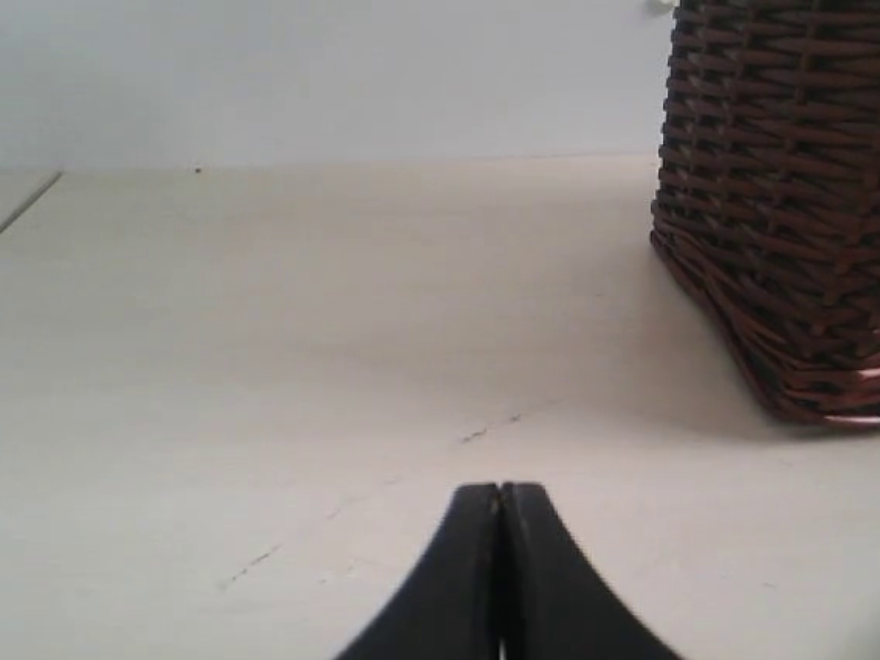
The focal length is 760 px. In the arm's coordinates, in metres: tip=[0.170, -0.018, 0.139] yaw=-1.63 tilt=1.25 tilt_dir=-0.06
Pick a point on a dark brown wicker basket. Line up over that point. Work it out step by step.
Dark brown wicker basket: at (838, 202)
Spot straight below the gripper: below the picture
Offset right in the picture ≈ 0.152 m
Offset up in the picture ≈ 0.227 m
Picture right, in the arm's axes = (cos(yaw), sin(yaw)) = (cos(-1.63), sin(-1.63)) = (-0.059, -0.998)
Picture up, in the arm's axes = (-sin(yaw), cos(yaw)) = (0.998, -0.059)
Move = offset right × picture right + offset up × picture up = 0.152 × (-0.059, -0.998) + 0.227 × (0.998, -0.059) = (0.218, -0.165) m
Target = tip + move = (0.170, -0.018) + (0.218, -0.165) = (0.388, -0.183) m
Distance to move = √(0.218² + (-0.165)²) = 0.273 m
Already lined up (within 0.02 m)? 0.273 ≥ 0.02, so no
